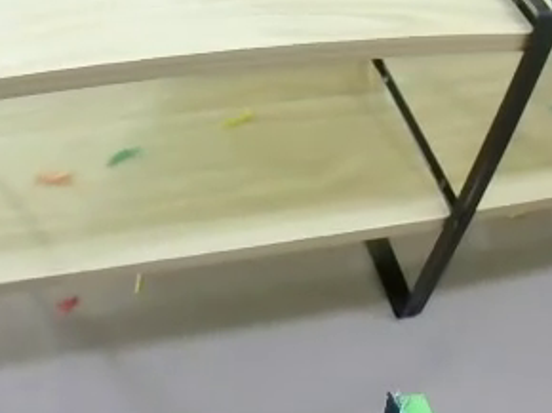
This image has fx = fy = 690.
Looking through the camera, the spot at column 6, row 400 is about 55.6 centimeters away.
The z-distance from the camera to the spot at column 385, row 389 is 60.7 centimeters.
The range from the camera to the spot at column 139, row 33 is 34.6 centimeters.
The spot at column 362, row 191 is at a depth of 53.4 centimeters.
